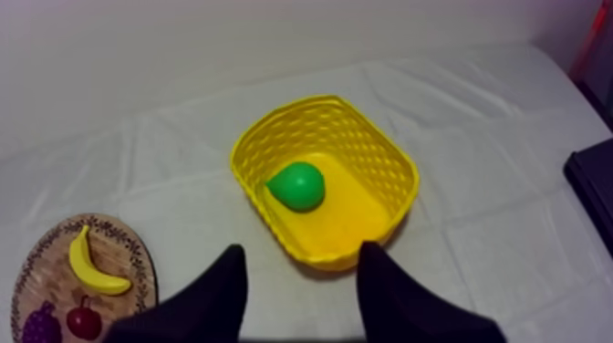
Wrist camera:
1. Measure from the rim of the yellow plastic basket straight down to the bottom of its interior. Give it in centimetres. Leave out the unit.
10
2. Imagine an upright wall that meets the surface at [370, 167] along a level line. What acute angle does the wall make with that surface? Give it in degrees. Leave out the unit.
14
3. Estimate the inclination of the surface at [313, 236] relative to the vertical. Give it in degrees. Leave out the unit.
89
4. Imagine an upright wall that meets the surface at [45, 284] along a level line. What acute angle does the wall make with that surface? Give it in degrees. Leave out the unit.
86
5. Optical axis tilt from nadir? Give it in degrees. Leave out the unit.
34
